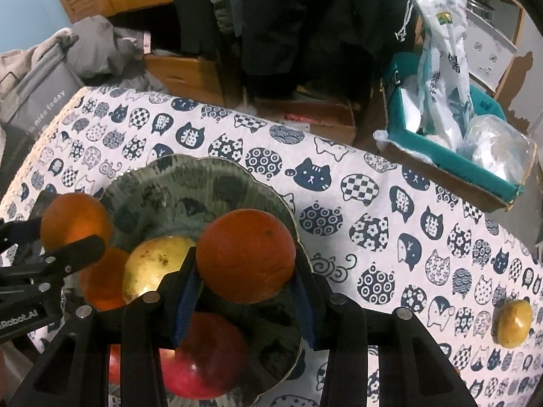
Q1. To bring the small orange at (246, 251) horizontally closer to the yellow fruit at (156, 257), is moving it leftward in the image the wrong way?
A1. no

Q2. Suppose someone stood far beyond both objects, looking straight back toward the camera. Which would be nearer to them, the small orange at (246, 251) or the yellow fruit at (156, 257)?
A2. the yellow fruit

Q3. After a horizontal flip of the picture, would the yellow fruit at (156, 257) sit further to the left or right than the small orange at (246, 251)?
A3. right

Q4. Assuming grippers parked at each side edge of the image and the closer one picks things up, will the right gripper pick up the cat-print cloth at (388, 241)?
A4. yes

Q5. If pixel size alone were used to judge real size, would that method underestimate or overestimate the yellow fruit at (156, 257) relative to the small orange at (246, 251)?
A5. underestimate

